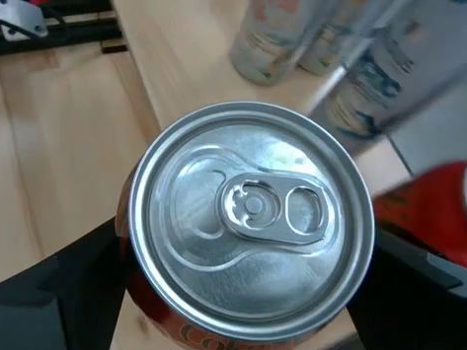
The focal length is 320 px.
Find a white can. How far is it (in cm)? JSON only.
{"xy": [448, 35], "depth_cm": 15.4}
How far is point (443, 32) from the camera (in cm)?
15.5
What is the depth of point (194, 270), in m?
0.064
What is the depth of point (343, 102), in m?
0.224
